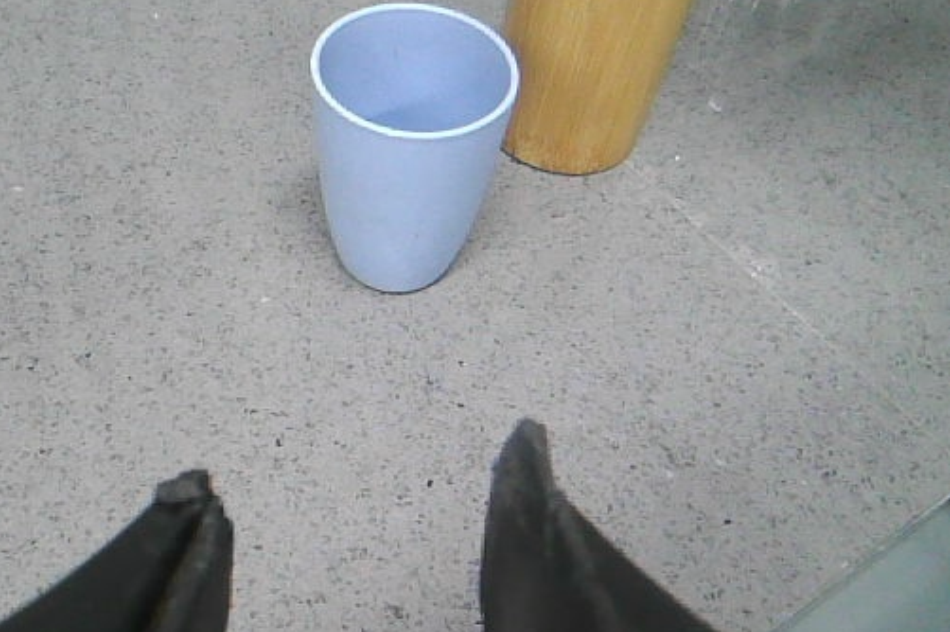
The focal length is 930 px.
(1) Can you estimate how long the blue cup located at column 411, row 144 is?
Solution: Approximately 11.9 centimeters
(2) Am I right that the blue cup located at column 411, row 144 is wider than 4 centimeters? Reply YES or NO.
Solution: YES
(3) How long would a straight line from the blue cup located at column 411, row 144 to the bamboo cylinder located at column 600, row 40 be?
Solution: Approximately 13.3 centimeters
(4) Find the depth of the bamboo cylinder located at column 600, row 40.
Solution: Approximately 40.9 centimeters
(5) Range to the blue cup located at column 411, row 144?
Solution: Approximately 32.8 centimeters
